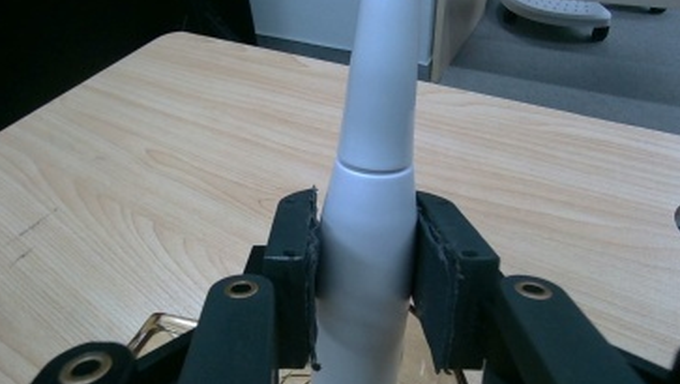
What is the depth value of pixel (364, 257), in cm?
8.8 cm
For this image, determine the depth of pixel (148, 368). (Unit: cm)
6.2 cm
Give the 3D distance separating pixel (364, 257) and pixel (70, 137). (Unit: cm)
36.7 cm
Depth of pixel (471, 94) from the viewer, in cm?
34.9 cm
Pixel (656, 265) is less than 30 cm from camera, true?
yes
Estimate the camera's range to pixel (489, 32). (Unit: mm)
1601 mm
